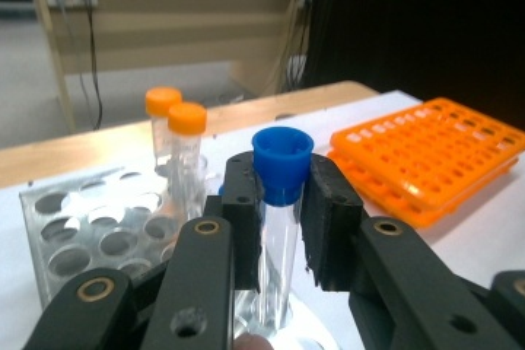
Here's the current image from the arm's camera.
| the orange cap seen at column 164, row 96 - width | 1.9 cm |
| the blue cap seen at column 282, row 143 measured width | 1.7 cm |
